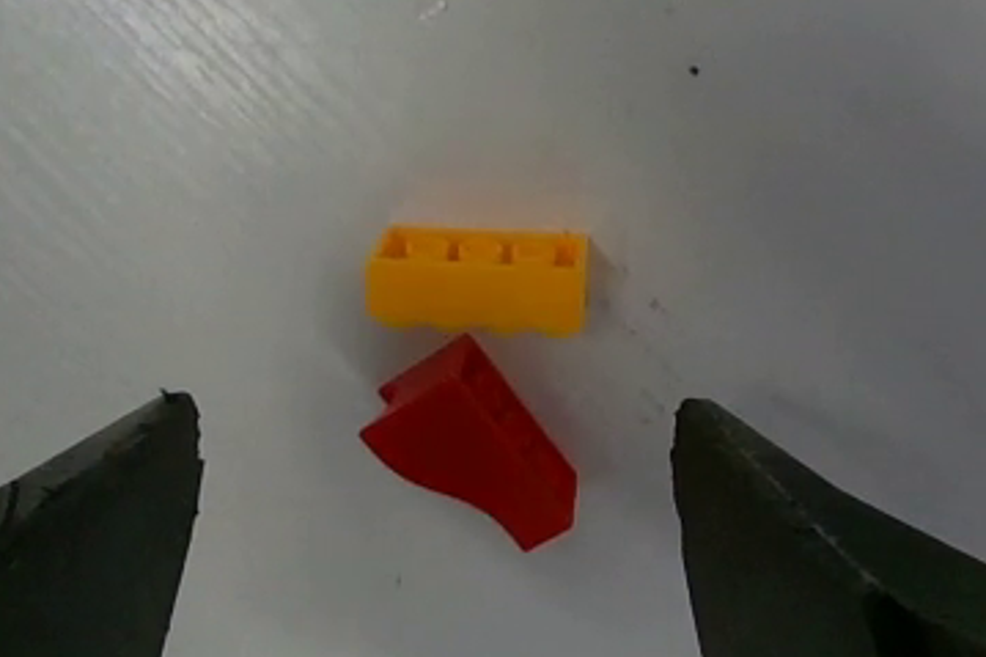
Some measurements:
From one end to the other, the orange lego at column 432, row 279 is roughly 3.2 centimeters.
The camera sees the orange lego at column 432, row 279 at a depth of 15.6 centimeters.
